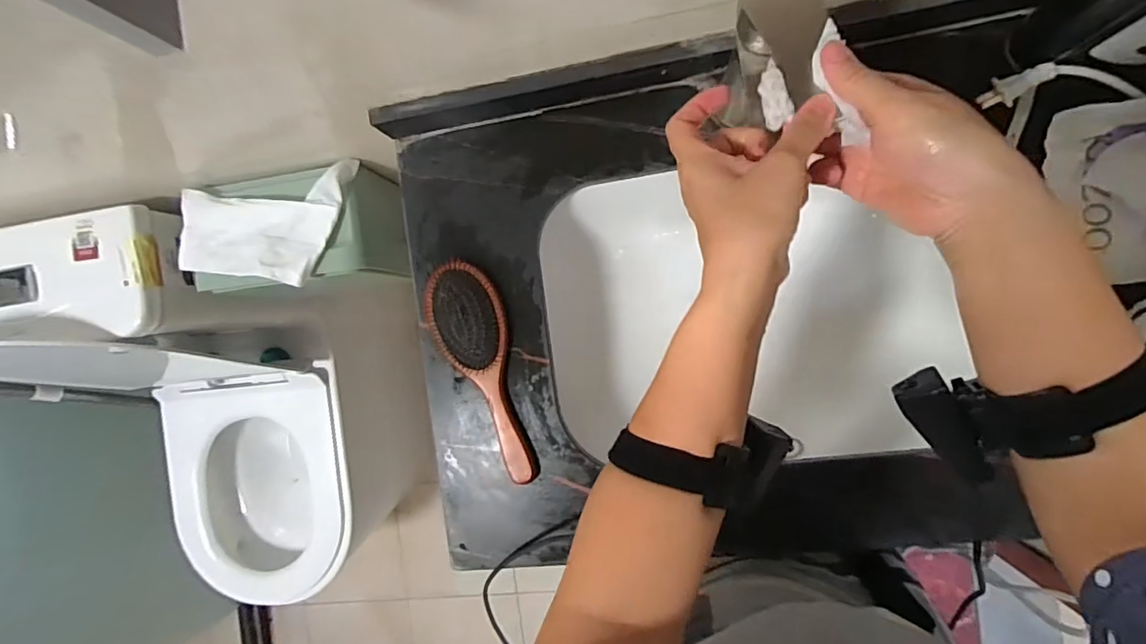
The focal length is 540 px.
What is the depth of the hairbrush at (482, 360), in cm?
54.7
